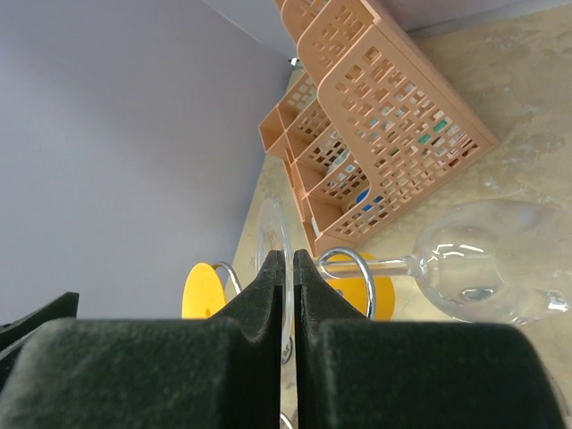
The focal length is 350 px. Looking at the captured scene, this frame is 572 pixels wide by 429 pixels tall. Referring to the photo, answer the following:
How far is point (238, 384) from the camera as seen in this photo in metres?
0.041

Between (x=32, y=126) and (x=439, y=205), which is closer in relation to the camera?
(x=439, y=205)

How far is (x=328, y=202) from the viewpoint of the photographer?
1.987 ft

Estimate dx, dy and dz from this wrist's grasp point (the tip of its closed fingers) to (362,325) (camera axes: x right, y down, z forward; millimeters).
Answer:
(8, -5, -115)

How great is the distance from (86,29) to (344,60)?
1.889 feet

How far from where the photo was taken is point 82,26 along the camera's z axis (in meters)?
0.632

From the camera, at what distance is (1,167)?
1.955 feet

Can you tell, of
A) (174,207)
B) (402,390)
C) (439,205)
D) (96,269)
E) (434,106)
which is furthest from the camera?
(174,207)

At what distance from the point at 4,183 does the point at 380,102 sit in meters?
0.641

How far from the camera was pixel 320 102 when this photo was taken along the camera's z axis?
0.336 m

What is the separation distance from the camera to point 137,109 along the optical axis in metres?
0.710

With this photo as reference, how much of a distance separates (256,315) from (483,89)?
53.7 cm

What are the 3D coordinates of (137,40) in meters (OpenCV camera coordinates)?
(-0.307, -0.354, 0.689)

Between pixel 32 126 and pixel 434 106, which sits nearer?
pixel 434 106

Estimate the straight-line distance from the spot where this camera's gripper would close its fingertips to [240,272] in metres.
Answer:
0.698

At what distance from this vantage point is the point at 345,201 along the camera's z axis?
2.028ft

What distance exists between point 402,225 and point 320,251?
0.134 metres

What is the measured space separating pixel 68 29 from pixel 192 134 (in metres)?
0.285

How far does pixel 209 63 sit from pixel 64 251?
499mm

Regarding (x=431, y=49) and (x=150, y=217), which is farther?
(x=150, y=217)

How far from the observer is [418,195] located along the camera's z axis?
0.509 meters

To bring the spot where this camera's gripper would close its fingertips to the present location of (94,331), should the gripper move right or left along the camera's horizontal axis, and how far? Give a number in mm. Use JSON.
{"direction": "left", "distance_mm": 18}

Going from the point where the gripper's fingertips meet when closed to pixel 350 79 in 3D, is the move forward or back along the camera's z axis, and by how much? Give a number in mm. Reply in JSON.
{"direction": "forward", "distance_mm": 175}

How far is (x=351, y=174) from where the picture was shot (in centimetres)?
56.3

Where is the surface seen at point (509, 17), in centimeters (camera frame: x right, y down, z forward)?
(30.7, -28.5, 48.9)

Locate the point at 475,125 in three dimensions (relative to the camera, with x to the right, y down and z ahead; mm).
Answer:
(221, -112, 417)

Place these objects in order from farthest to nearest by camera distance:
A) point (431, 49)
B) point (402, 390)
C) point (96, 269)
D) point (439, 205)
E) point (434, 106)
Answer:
point (96, 269) > point (431, 49) > point (439, 205) > point (434, 106) > point (402, 390)
